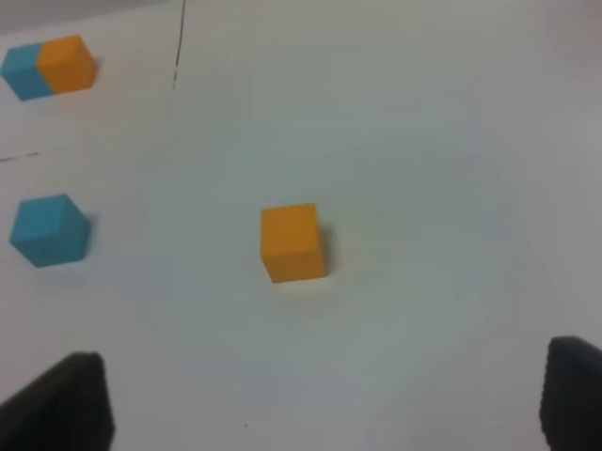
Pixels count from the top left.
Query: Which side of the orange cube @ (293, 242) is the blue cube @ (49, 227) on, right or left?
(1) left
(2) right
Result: 1
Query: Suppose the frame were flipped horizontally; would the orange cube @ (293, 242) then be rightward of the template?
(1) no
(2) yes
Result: 1
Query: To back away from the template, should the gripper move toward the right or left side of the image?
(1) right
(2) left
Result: 1
